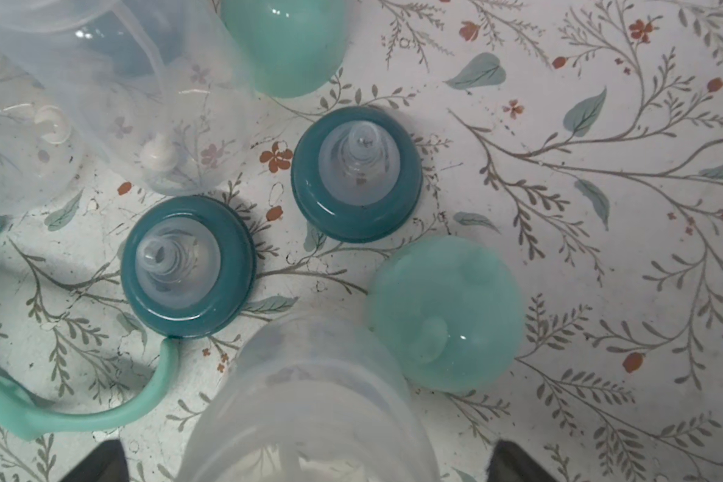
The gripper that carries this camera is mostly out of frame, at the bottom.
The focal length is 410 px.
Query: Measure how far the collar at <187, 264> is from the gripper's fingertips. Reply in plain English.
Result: The distance separating the collar at <187, 264> from the fingertips is 11.7 centimetres.
